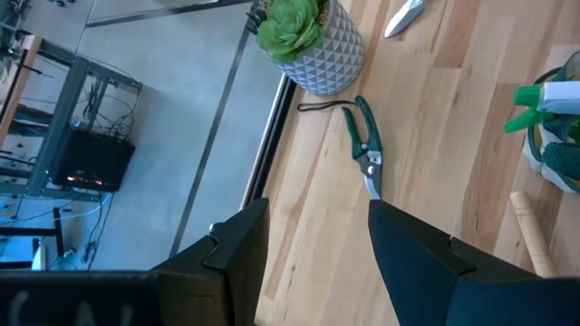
* **the wooden handle separation from fingertips (cm):** 33.2
